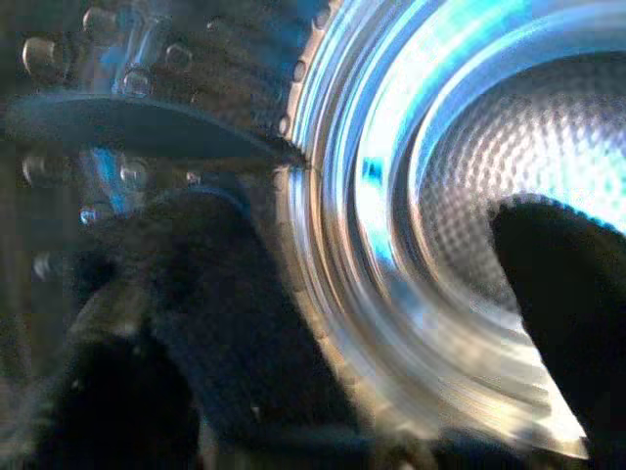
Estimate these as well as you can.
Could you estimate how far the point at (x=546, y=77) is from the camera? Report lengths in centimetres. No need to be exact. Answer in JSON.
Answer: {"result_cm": 42}
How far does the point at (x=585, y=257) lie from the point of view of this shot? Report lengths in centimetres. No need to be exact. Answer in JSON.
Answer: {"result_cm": 7}
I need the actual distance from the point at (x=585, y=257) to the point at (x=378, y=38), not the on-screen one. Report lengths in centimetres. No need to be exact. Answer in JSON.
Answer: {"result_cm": 45}
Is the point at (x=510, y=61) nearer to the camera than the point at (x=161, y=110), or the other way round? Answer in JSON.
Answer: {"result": "point at (x=161, y=110)"}
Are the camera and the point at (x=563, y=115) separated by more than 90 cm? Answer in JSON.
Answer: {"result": false}
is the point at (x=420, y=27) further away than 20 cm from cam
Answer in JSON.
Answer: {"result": true}
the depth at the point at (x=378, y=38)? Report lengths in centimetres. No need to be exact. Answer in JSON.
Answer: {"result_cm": 46}
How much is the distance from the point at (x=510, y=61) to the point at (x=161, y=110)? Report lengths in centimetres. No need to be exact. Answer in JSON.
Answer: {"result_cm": 42}
